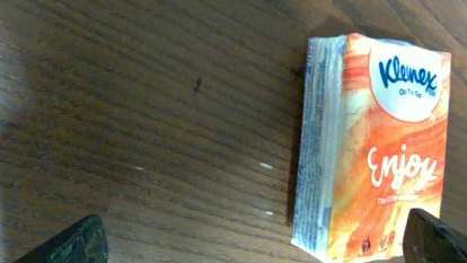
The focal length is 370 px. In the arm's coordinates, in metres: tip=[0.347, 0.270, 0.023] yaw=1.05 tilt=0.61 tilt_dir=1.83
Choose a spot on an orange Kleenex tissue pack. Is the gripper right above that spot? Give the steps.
Orange Kleenex tissue pack: at (371, 165)
Going straight down, the gripper lands at: (207, 213)
Gap right in the picture ≈ 0.043 m
Gap up in the picture ≈ 0.017 m
Picture right, in the arm's axes = (cos(yaw), sin(yaw)) = (cos(1.05), sin(1.05)) = (0.498, 0.867)
Picture up, in the arm's axes = (-sin(yaw), cos(yaw)) = (-0.867, 0.498)
Move = gap right · picture right + gap up · picture up = 0.043 · (0.498, 0.867) + 0.017 · (-0.867, 0.498) = (0.007, 0.046) m
Target = tip + move = (0.347, 0.270) + (0.007, 0.046) = (0.354, 0.316) m
Distance to move = √(0.007² + 0.046²) = 0.047 m
Lined up (within 0.02 m)? 0.047 ≥ 0.02, so no
